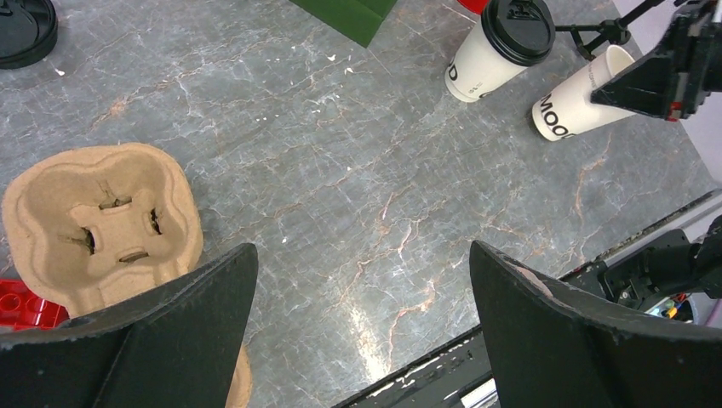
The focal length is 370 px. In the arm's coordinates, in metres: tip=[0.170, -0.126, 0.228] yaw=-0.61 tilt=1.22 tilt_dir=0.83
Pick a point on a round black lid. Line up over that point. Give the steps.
Round black lid: at (28, 19)
Going straight down, the gripper lands at: (290, 293)
Error right in the picture: about -0.250 m
Error up in the picture: about 0.239 m
Picture right, in the arm's axes = (cos(yaw), sin(yaw)) = (cos(-0.61), sin(-0.61)) = (0.820, -0.573)
Picture up, in the arm's axes = (-sin(yaw), cos(yaw)) = (0.573, 0.820)
Move = error right * picture right + error up * picture up = -0.250 * (0.820, -0.573) + 0.239 * (0.573, 0.820) = (-0.068, 0.339) m
New position = tip + move = (0.170, -0.126) + (-0.068, 0.339) = (0.102, 0.213) m
Length of the move = sqrt((-0.068)^2 + 0.339^2) = 0.346 m
Lined up before the move (within 0.02 m)? 0.346 >= 0.02, so no
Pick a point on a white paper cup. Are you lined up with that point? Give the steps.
White paper cup: at (564, 114)
Going straight down, the gripper lands at: (290, 293)
Error right in the picture: about 0.327 m
Error up in the picture: about 0.222 m
Picture right, in the arm's axes = (cos(yaw), sin(yaw)) = (cos(-0.61), sin(-0.61)) = (0.820, -0.573)
Picture up, in the arm's axes = (-sin(yaw), cos(yaw)) = (0.573, 0.820)
Move = error right * picture right + error up * picture up = 0.327 * (0.820, -0.573) + 0.222 * (0.573, 0.820) = (0.395, -0.005) m
New position = tip + move = (0.170, -0.126) + (0.395, -0.005) = (0.565, -0.131) m
Length of the move = sqrt(0.395^2 + (-0.005)^2) = 0.395 m
Lined up (within 0.02 m)? 0.395 >= 0.02, so no
